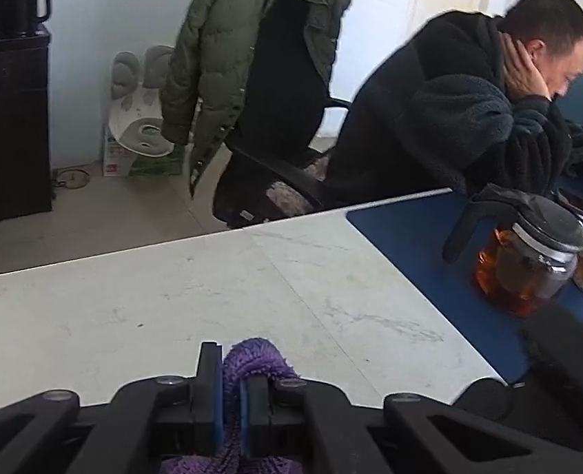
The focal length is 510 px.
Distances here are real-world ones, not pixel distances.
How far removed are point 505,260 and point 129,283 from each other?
0.454 meters

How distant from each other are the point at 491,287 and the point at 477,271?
3.3cm

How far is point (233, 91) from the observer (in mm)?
1236

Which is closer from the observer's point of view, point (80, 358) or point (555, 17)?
point (80, 358)

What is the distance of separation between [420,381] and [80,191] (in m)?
1.753

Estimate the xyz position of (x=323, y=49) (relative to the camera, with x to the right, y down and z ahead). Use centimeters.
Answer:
(10.6, -56.0, 147.5)

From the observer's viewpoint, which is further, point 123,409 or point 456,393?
point 456,393

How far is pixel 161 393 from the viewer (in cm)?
9.7

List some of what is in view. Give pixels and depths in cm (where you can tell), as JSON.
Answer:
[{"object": "glass teapot", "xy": [524, 258]}, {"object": "blue mat", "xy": [411, 247], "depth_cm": 69.9}]

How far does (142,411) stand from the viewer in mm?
86

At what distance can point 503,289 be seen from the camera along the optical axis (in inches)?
24.66

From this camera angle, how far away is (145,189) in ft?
6.700

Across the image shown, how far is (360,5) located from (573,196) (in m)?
1.724

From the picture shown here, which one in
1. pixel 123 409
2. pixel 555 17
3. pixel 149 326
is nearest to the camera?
pixel 123 409

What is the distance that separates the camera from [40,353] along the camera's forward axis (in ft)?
1.391

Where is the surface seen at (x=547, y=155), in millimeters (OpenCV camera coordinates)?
(455, -141, 821)

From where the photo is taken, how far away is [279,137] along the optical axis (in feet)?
4.868

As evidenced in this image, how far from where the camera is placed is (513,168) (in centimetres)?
81.1
